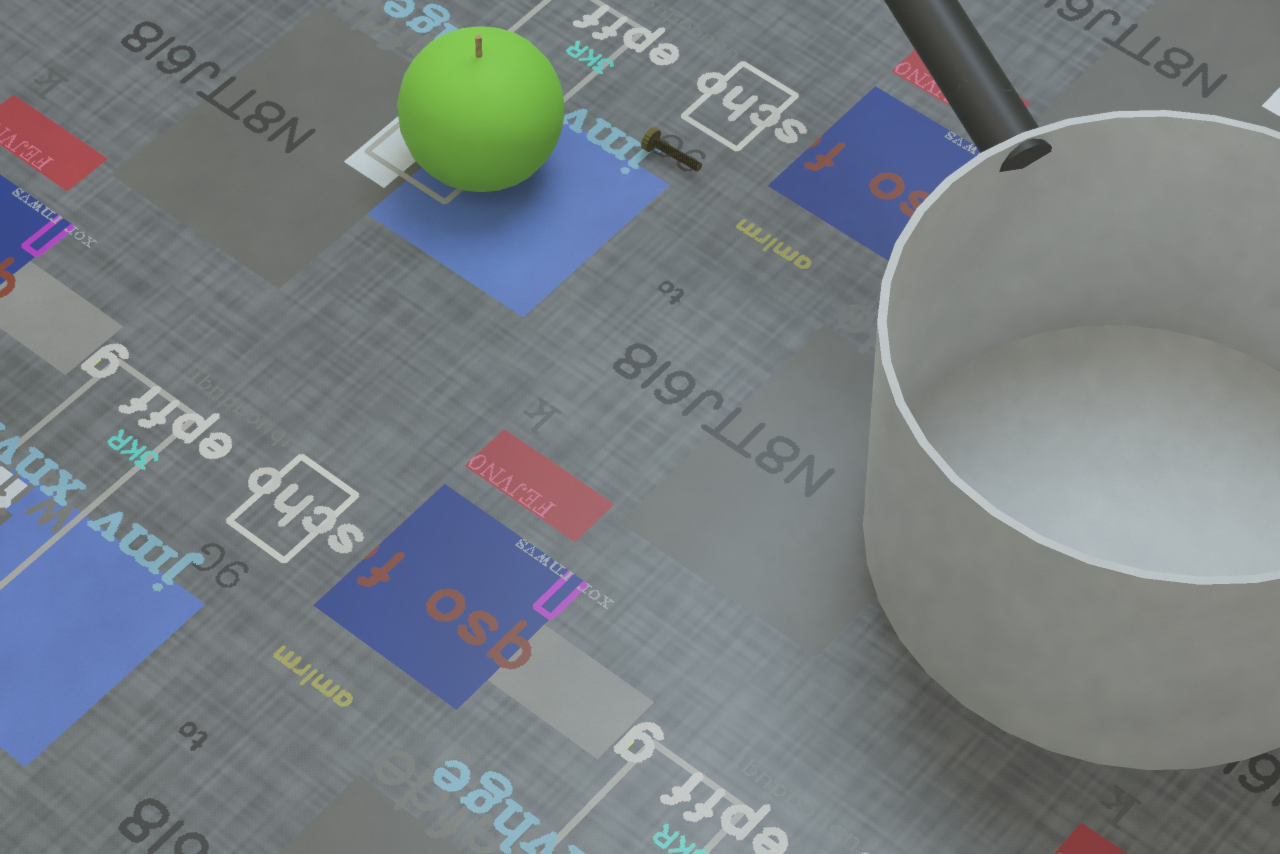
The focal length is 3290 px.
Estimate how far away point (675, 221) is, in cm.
125.8
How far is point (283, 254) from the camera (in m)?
1.25
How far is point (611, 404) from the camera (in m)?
1.20
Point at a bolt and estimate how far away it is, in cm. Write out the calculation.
Position in the image: (655, 142)
Endpoints: (644, 136), (701, 164)
Span in the image = sqrt((701 - 644)^2 + (164 - 136)^2) = 64 px
Real span ≈ 2.6 cm
Distance from the camera = focal length * real span / span in the image = 3290 * 2.6 / 64 = 133.7 cm
